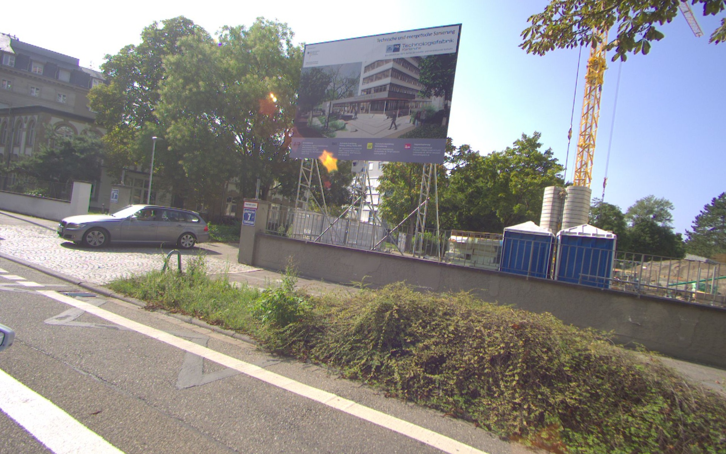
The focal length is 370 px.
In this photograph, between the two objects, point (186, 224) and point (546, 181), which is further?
point (546, 181)

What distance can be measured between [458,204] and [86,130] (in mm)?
32731

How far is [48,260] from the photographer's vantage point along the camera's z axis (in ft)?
28.2

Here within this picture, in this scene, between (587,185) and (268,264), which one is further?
(587,185)

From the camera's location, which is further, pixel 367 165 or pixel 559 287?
pixel 367 165

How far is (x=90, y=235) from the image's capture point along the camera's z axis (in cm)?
1142

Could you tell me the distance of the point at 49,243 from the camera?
11.3 meters

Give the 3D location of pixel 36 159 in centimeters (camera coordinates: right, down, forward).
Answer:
(-2313, -529, 2631)

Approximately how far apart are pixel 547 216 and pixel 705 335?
888 inches

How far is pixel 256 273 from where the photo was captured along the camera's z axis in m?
10.2

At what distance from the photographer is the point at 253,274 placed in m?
10.0

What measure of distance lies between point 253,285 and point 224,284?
951mm

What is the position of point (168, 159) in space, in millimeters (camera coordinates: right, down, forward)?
(-12602, -4820, 23981)

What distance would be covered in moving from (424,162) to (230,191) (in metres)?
34.8

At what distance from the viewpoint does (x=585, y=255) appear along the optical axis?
810 cm

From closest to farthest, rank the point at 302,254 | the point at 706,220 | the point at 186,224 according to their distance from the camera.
the point at 302,254 < the point at 186,224 < the point at 706,220

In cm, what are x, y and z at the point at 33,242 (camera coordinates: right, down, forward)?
(-990, 16, 1116)

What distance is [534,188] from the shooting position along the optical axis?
29.8m

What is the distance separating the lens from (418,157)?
32.2ft

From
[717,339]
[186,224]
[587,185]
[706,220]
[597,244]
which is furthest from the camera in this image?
[706,220]

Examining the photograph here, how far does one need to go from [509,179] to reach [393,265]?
25504 millimetres

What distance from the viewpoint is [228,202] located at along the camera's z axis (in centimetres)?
4065

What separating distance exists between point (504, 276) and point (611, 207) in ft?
260
